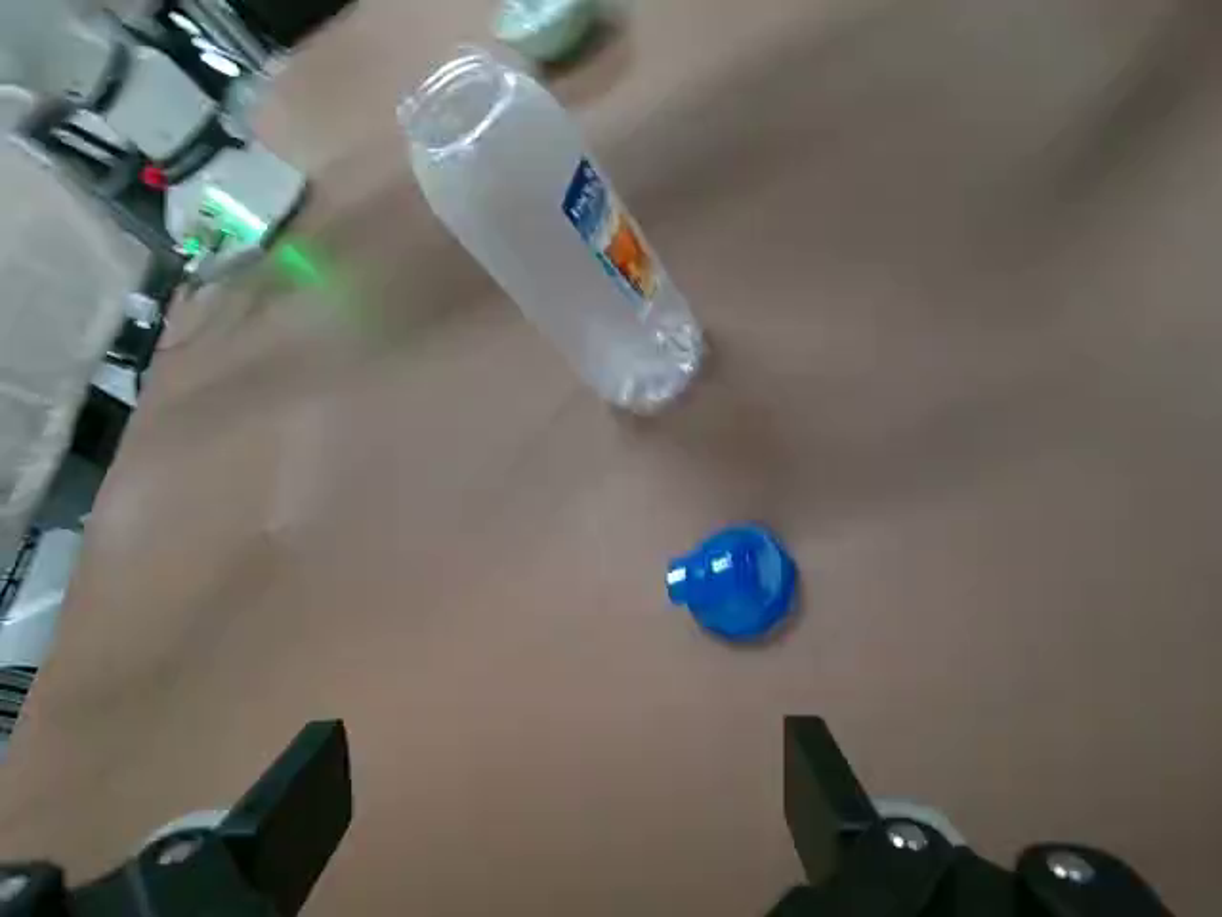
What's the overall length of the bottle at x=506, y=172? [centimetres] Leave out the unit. 24.3
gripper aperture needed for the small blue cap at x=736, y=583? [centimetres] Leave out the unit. 6.2
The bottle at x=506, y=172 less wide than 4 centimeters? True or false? False.
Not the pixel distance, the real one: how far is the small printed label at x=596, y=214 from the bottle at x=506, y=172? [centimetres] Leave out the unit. 6.0
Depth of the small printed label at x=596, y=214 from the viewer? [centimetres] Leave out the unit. 41.2
